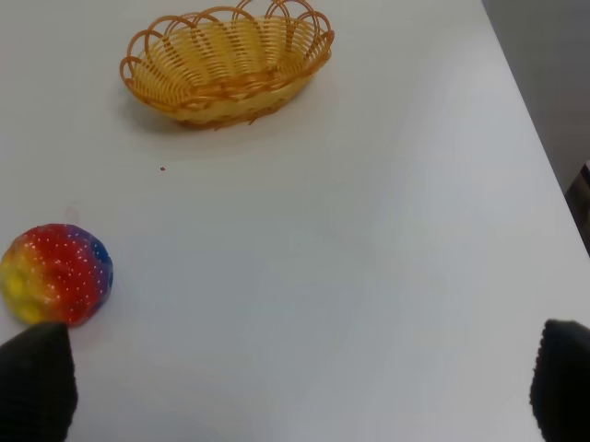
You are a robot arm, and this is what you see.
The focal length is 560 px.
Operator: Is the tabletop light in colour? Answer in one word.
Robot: Yes
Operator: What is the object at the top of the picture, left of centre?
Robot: A wicker basket
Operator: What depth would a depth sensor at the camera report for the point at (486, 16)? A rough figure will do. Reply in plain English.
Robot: Measured from the camera, the point at (486, 16) is 57 centimetres away.
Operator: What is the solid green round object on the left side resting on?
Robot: The round object on the left isn't solid green but red, yellow and blue, and it rests on the table.
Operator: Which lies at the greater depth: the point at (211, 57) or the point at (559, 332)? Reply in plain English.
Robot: Comparing how far the point at (211, 57) and the point at (559, 332) are from the camera, the farther is the point at (211, 57).
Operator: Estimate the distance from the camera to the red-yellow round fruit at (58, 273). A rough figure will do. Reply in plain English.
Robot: Relative to the camera, the red-yellow round fruit at (58, 273) sits at a depth of 34 centimetres.
